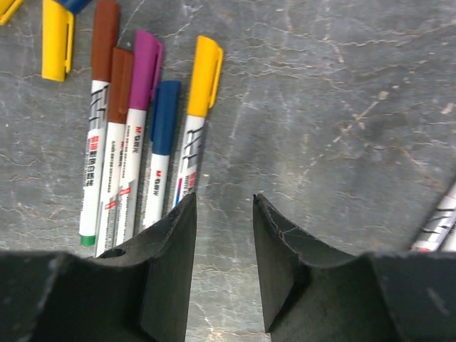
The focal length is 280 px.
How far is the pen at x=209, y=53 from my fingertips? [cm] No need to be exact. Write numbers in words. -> eight centimetres
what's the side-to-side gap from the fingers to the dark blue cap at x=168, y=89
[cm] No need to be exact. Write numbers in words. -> left: three centimetres
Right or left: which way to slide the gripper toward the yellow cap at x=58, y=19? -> left
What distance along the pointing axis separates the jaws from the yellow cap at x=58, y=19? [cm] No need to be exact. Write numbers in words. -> eight centimetres
